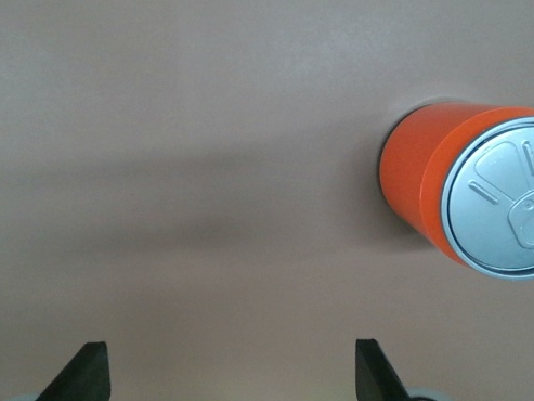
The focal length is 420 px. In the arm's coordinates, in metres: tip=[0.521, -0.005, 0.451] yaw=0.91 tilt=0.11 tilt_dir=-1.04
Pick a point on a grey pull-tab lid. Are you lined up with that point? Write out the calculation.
Grey pull-tab lid: at (523, 196)
Going straight down, the gripper lands at: (263, 165)
Error right in the picture ≈ 0.259 m
Error up in the picture ≈ 0.000 m
Picture right, in the arm's axes = (cos(yaw), sin(yaw)) = (cos(0.91), sin(0.91)) = (0.614, 0.790)
Picture up, in the arm's axes = (-sin(yaw), cos(yaw)) = (-0.790, 0.614)
Move = error right * picture right + error up * picture up = 0.259 * (0.614, 0.790) + 0.000 * (-0.790, 0.614) = (0.159, 0.205) m
Goal = tip + move = (0.521, -0.005) + (0.159, 0.205) = (0.680, 0.200) m
Length of the move = sqrt(0.159^2 + 0.205^2) = 0.259 m
Lined up (within 0.02 m)? 0.259 >= 0.02, so no
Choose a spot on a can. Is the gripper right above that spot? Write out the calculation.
Can: at (499, 183)
Going straight down, the gripper lands at: (263, 165)
Error right in the picture ≈ 0.234 m
Error up in the picture ≈ 0.012 m (as if seen from straight overhead; perspective puts the point's pixel below the landing spot)
Picture right, in the arm's axes = (cos(yaw), sin(yaw)) = (cos(0.91), sin(0.91)) = (0.614, 0.790)
Picture up, in the arm's axes = (-sin(yaw), cos(yaw)) = (-0.790, 0.614)
Move = error right * picture right + error up * picture up = 0.234 * (0.614, 0.790) + 0.012 * (-0.790, 0.614) = (0.134, 0.192) m
Goal = tip + move = (0.521, -0.005) + (0.134, 0.192) = (0.655, 0.187) m
Length of the move = sqrt(0.134^2 + 0.192^2) = 0.234 m
Lined up (within 0.02 m)? 0.234 >= 0.02, so no
